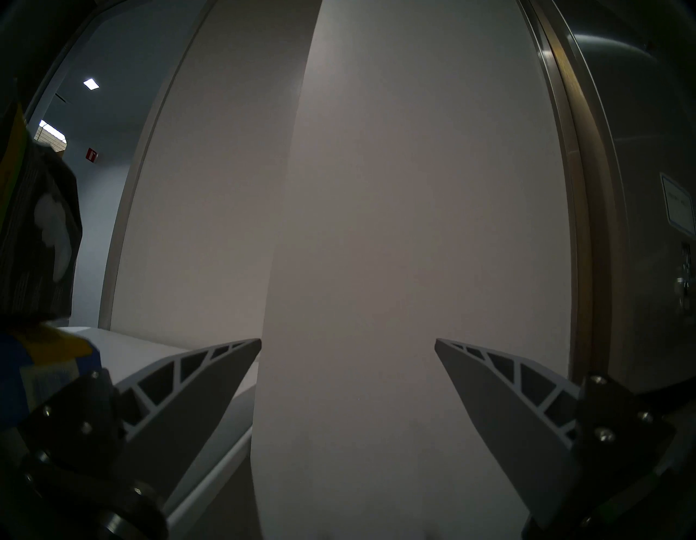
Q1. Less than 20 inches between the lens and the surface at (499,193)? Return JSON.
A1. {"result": true}

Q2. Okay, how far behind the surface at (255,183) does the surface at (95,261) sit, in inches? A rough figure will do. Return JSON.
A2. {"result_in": 63}

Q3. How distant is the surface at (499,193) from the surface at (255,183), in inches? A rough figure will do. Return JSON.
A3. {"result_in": 18}

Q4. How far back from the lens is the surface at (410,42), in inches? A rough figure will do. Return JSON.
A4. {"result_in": 10}

